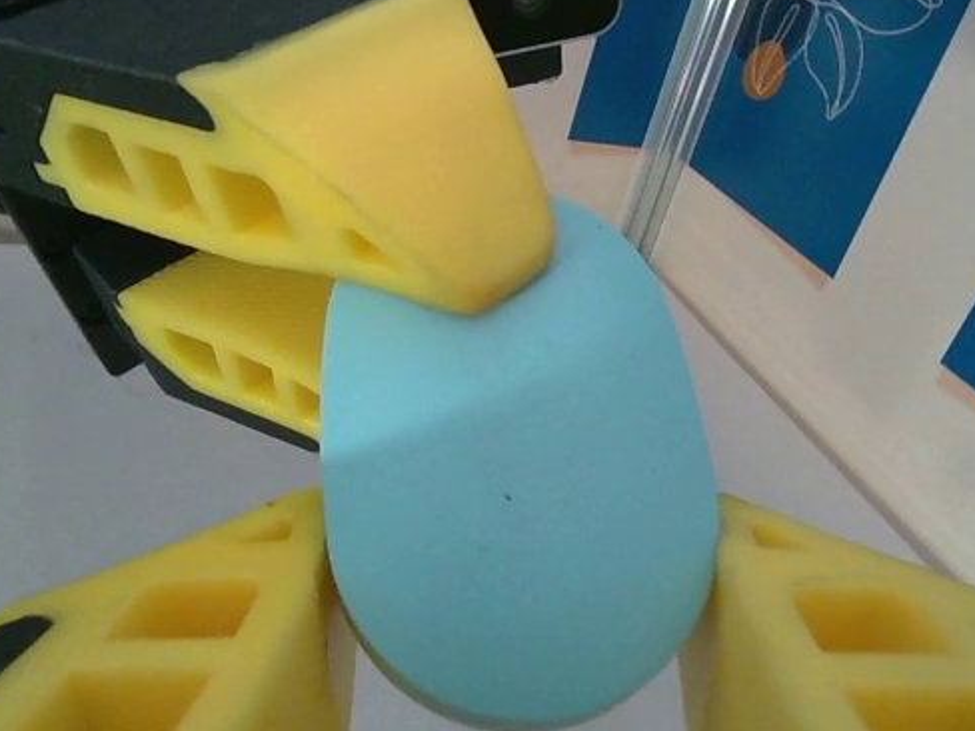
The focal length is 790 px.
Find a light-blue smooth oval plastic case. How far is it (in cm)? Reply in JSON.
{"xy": [522, 510], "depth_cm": 7.4}
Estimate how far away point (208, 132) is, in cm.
7.9
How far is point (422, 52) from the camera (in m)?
0.079
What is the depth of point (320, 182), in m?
0.075
